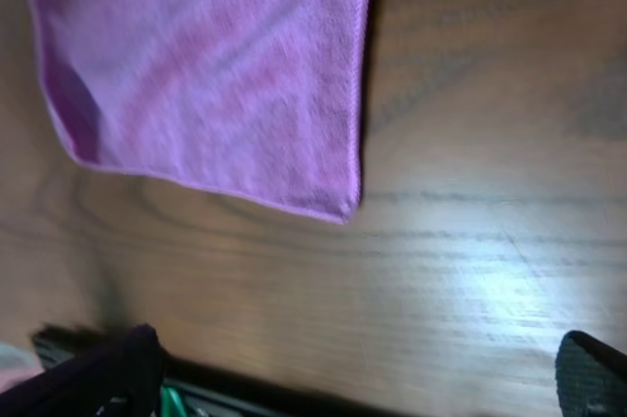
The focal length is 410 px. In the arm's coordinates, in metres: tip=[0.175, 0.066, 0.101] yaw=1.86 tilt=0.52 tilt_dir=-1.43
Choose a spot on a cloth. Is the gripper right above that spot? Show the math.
Cloth: at (199, 72)
Going straight down, the gripper lands at: (481, 208)
Gap right in the image ~ -0.180 m
Gap up in the image ~ 0.057 m
Image right, in the arm's axes = (cos(yaw), sin(yaw)) = (cos(1.86), sin(1.86)) = (-0.285, 0.958)
Image up, in the arm's axes = (-sin(yaw), cos(yaw)) = (-0.958, -0.285)
Move = gap right * image right + gap up * image up = -0.180 * (-0.285, 0.958) + 0.057 * (-0.958, -0.285) = (-0.003, -0.189) m
Goal = tip + move = (0.175, 0.066) + (-0.003, -0.189) = (0.172, -0.123) m
Length of the move = sqrt((-0.003)**2 + (-0.189)**2) = 0.189 m
Lined up (within 0.02 m)? 0.189 >= 0.02, so no
